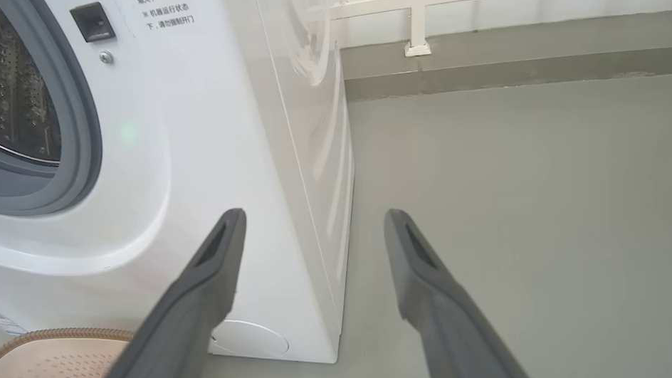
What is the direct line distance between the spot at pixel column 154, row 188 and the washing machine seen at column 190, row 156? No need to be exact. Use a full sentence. The distance of the spot at pixel column 154, row 188 from the washing machine seen at column 190, row 156 is about 7 centimetres.
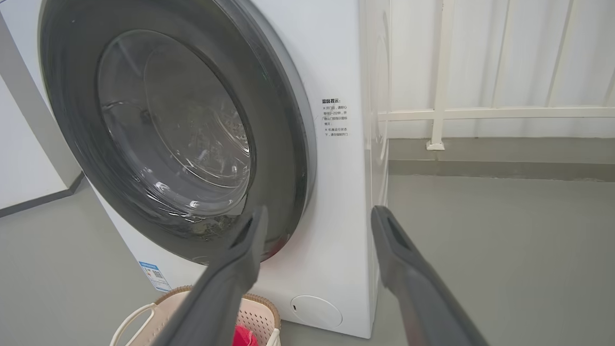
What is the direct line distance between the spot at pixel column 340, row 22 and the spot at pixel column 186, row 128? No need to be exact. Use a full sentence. The distance of the spot at pixel column 340, row 22 from the spot at pixel column 186, row 128 is about 31 centimetres.
